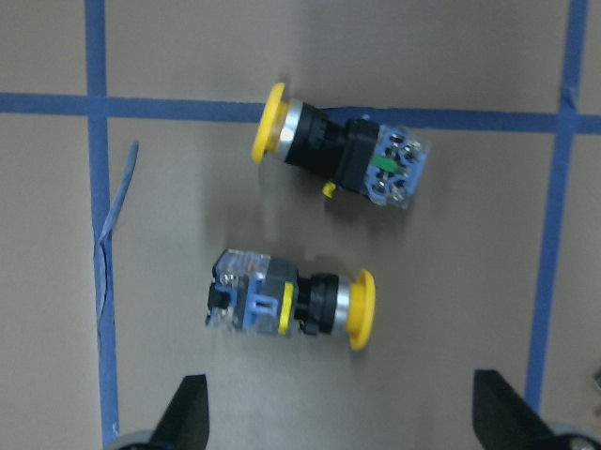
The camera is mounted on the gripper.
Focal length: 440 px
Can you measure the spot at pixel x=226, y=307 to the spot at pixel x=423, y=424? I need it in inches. 5.5 inches.
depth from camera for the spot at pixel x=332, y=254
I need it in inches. 9.3 inches.
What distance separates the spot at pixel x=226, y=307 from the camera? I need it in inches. 8.0 inches.
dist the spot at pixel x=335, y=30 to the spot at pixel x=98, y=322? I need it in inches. 7.9 inches.
